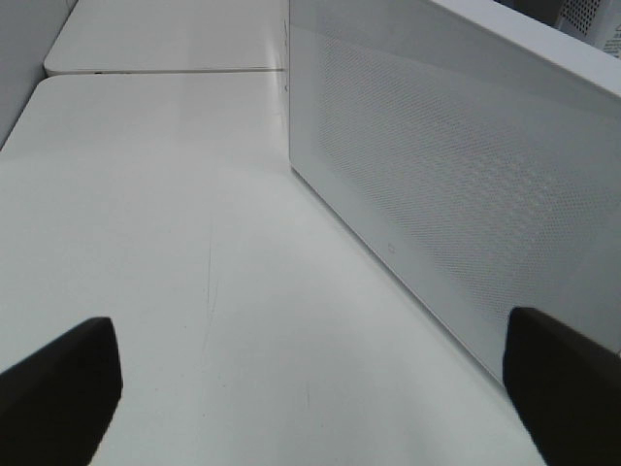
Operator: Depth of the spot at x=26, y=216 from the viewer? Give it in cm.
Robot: Around 52.1 centimeters.
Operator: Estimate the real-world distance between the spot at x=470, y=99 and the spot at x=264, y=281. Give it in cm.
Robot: Around 25.8 centimeters.
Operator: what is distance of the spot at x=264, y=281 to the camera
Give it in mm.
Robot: Around 463 millimeters.
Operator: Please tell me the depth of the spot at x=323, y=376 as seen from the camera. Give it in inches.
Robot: Around 15.6 inches.
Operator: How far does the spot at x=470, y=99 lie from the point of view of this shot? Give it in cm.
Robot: Around 29.6 centimeters.
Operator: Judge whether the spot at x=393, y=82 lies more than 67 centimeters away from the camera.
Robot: Nope.
